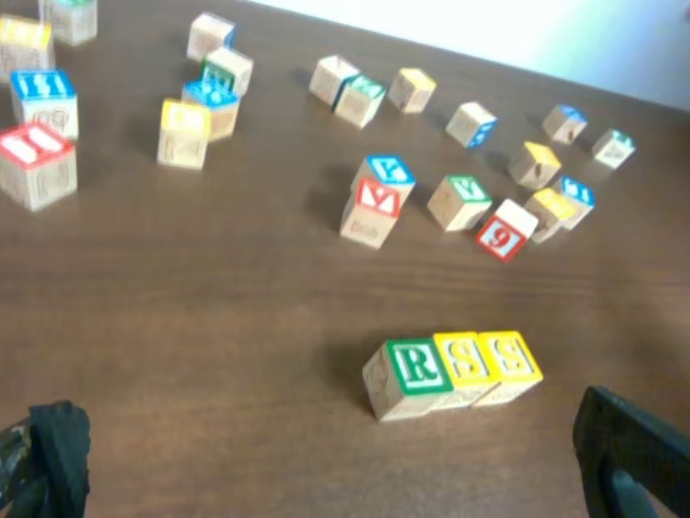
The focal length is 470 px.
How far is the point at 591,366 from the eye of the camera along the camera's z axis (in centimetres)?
32.9

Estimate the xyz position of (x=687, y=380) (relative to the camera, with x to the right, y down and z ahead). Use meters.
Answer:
(0.254, 0.090, 0.359)

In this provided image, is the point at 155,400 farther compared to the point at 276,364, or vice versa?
the point at 276,364

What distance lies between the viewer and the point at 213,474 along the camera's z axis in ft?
0.64

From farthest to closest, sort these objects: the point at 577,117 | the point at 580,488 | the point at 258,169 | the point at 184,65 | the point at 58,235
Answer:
1. the point at 577,117
2. the point at 184,65
3. the point at 258,169
4. the point at 580,488
5. the point at 58,235

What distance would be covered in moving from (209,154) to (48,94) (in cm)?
10.4

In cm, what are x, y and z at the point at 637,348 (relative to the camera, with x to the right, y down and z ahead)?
(22.0, 6.8, 36.3)

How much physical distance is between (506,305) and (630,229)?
0.24 meters

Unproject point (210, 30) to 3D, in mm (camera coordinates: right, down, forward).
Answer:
(-114, -193, 388)

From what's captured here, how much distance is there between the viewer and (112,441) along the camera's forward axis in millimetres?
187

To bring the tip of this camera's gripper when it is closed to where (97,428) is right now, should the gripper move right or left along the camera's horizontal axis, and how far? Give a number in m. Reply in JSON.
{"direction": "left", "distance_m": 0.097}

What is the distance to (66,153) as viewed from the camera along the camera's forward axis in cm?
23.9

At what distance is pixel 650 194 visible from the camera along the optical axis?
1.891ft

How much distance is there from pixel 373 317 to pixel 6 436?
22.3cm

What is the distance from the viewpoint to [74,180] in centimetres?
25.7

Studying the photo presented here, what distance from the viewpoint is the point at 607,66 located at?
78.1 centimetres

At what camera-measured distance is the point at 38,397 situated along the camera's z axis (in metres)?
0.19

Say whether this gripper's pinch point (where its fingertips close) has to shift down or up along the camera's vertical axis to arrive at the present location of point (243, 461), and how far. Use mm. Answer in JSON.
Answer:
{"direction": "down", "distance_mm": 55}

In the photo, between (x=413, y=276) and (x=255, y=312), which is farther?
(x=413, y=276)

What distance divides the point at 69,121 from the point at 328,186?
0.18 metres

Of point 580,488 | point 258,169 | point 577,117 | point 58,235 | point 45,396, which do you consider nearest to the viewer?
point 45,396

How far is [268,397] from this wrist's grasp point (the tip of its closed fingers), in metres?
0.14

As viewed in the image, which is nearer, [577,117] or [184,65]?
[184,65]

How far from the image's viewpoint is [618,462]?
0.08m

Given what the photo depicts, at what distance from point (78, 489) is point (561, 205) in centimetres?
40.4

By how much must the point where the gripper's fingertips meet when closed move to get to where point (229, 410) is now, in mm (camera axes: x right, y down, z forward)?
(-47, 37, 119)

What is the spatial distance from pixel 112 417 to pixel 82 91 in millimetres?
246
